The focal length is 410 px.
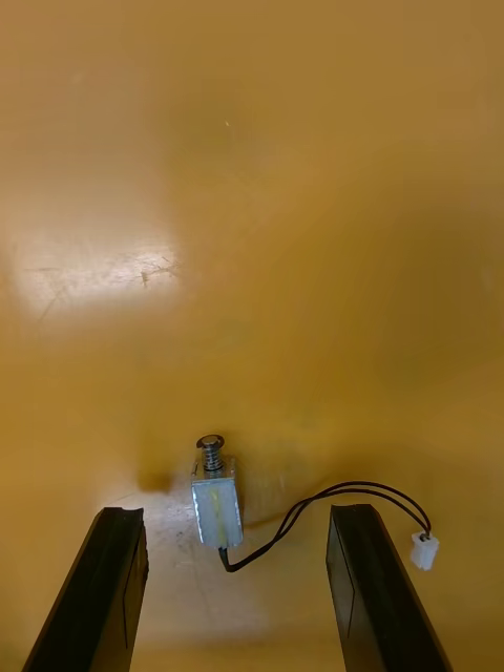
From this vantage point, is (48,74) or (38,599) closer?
(48,74)

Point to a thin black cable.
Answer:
[311, 499]

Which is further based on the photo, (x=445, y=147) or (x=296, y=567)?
(x=296, y=567)

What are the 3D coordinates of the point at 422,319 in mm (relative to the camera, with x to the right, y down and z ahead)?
(45, -2, 101)

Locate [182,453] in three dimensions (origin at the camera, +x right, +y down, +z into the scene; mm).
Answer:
(-16, 35, 112)

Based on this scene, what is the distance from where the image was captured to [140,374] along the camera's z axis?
0.355 feet

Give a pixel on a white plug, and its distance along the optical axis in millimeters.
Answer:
(422, 549), 111 millimeters

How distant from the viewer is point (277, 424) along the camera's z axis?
109mm

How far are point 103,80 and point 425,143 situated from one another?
2.95 inches

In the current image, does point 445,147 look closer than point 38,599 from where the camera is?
Yes

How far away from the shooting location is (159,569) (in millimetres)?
121

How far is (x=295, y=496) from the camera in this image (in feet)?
0.372

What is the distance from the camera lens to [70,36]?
9.2cm

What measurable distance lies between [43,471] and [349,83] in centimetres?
12.7

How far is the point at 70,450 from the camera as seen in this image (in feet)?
0.374

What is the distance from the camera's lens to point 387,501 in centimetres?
11.2

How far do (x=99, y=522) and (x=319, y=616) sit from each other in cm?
7.6

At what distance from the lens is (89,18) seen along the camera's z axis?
9.1cm

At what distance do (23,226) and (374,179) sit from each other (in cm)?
8.5
